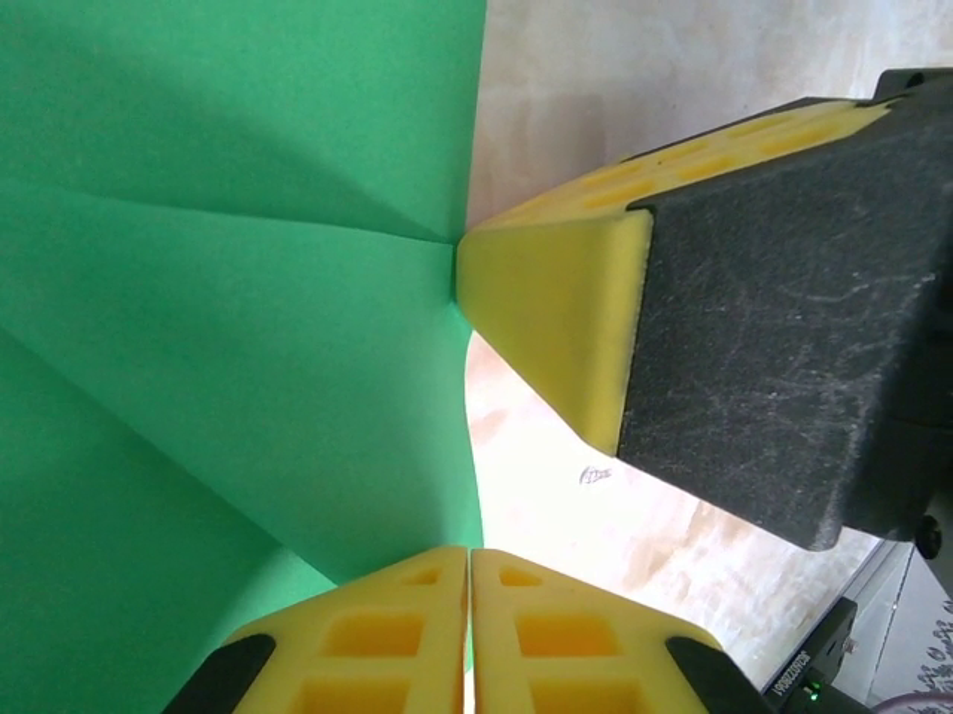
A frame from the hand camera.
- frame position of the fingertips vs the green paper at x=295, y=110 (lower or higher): Lower.
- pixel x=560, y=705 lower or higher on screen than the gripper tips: Lower.
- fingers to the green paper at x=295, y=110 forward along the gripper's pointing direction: 1.8 cm.
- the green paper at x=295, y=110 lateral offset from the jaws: 2.4 cm to the left.
